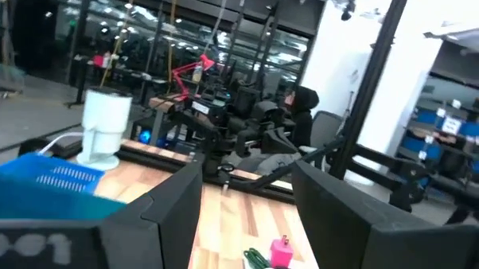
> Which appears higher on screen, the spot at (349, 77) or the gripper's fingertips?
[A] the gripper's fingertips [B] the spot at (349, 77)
[B] the spot at (349, 77)
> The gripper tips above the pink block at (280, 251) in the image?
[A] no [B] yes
[B] yes
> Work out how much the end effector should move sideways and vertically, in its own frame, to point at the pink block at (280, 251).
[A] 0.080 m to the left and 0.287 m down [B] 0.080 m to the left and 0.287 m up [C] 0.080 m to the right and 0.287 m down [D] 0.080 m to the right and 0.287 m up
[C] 0.080 m to the right and 0.287 m down
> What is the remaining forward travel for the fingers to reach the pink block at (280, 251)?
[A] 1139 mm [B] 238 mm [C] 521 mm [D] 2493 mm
[B] 238 mm
